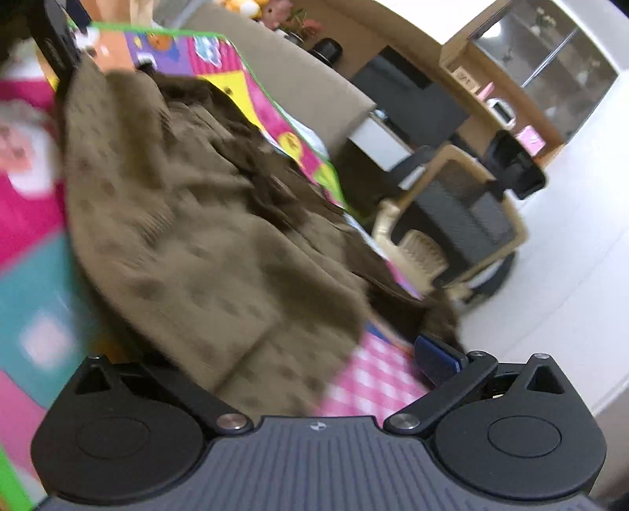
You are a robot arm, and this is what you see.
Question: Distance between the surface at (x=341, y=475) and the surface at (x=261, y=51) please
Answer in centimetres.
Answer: Around 172.4 centimetres, point to point.

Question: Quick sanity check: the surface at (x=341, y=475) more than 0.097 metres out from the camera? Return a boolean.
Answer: False

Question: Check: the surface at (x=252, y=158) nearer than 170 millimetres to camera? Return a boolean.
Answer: False

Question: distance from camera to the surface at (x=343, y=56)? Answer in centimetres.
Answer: Its depth is about 158.1 centimetres.

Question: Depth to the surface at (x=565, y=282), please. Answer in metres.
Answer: It's roughly 0.638 metres from the lens.

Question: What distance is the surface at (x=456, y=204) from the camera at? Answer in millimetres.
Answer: 967 millimetres or so.

